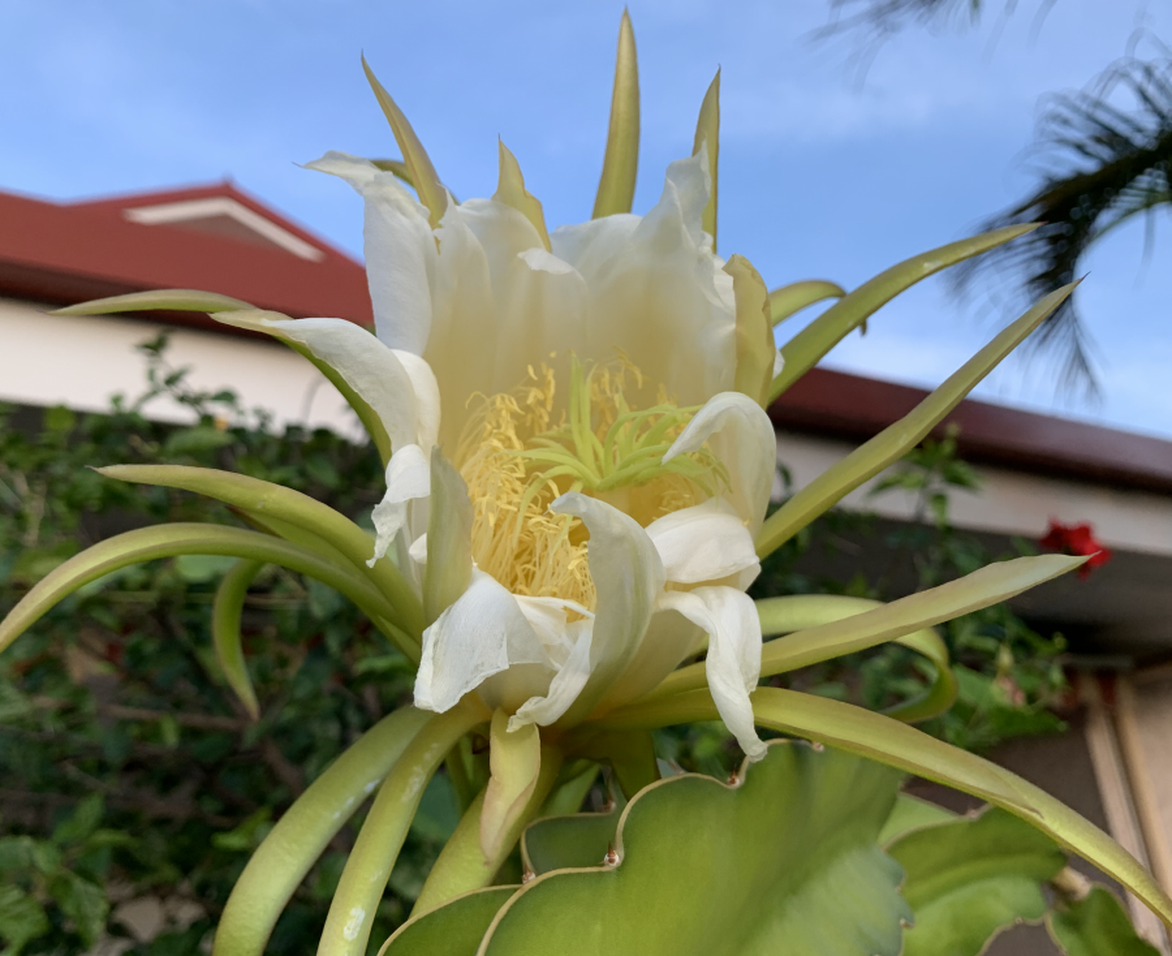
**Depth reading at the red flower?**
52.8 inches

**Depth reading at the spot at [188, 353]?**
44.0 inches

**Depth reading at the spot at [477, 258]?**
17.8 inches

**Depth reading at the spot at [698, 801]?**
14.4 inches

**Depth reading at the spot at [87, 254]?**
40.6 inches

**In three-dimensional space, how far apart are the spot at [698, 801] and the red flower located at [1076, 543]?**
44.6 inches

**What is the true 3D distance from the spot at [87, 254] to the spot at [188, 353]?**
5.4 inches

